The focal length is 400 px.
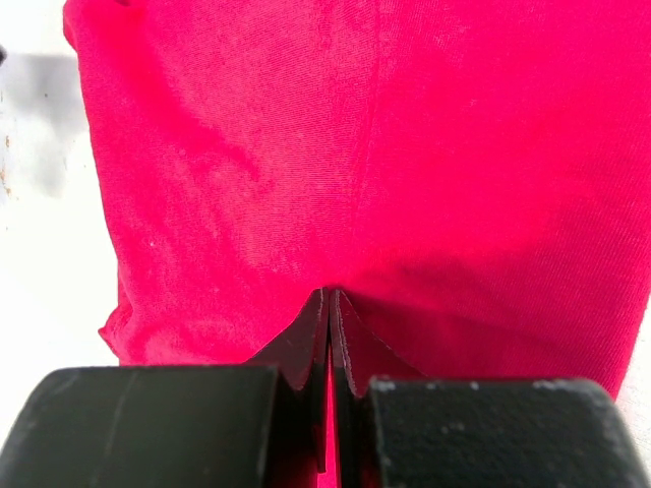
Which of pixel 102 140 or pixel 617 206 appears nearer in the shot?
pixel 617 206

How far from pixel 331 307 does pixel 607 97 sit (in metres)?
0.094

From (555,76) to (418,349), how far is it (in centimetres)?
8.9

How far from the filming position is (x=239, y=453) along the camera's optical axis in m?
0.030

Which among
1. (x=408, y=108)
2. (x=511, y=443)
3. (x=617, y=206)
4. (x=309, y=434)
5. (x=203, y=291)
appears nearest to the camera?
(x=511, y=443)

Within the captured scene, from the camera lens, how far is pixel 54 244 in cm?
27.6

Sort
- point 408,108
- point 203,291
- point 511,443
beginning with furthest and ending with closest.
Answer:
point 203,291 > point 408,108 > point 511,443

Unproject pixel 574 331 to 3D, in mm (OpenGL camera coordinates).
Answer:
(66, -22, -109)

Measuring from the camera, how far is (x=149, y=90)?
0.178 meters

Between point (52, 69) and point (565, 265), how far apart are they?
0.294 meters

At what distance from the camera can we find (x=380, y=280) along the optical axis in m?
0.134

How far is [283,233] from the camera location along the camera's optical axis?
154 mm

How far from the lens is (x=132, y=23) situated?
0.182 m

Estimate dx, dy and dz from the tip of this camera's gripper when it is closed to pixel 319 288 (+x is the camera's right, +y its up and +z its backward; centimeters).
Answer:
(-0.4, 0.4, 0.6)

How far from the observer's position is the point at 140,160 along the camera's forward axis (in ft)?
0.592

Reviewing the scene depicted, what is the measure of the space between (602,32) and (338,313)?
0.327 feet

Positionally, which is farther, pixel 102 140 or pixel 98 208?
pixel 98 208

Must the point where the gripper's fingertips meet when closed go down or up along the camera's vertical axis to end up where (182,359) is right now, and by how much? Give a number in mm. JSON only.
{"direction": "down", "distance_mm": 34}

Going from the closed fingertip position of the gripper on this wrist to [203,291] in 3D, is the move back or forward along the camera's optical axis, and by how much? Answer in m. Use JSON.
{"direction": "forward", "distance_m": 0.028}

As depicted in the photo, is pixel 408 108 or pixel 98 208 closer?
pixel 408 108

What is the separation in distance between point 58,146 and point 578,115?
0.284 meters

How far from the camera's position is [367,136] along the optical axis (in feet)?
0.431

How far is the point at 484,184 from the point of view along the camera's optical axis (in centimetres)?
11.7

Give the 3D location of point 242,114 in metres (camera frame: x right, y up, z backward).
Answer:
(-0.036, 0.054, -0.159)

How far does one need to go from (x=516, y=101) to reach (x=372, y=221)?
0.054 metres

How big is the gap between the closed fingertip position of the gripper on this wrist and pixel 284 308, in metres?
0.022

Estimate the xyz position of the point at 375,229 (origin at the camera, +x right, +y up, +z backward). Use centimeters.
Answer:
(1.4, 0.7, -13.3)
